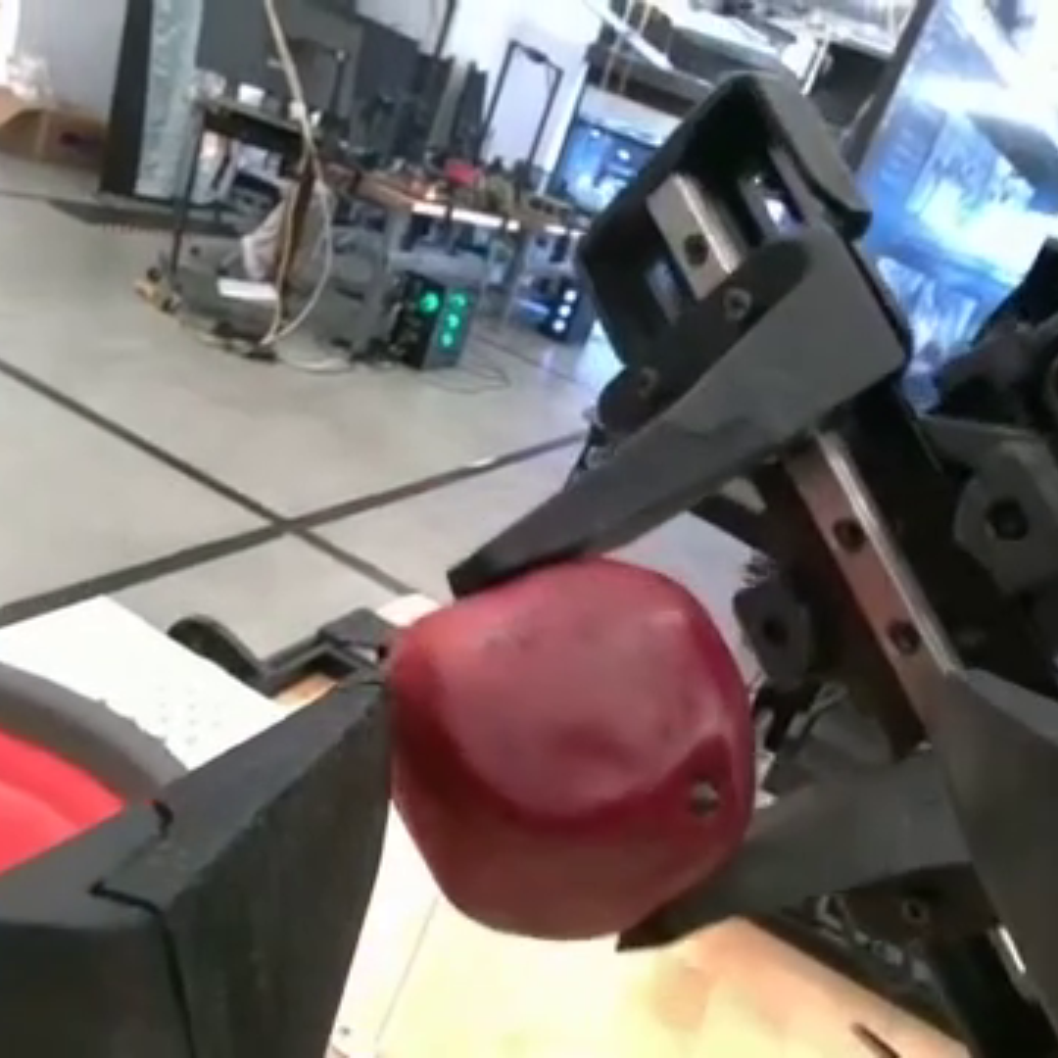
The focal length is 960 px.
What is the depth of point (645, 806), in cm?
10.2
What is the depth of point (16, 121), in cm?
562.5
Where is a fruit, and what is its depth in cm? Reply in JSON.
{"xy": [568, 747], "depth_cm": 10.3}
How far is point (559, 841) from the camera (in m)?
0.102
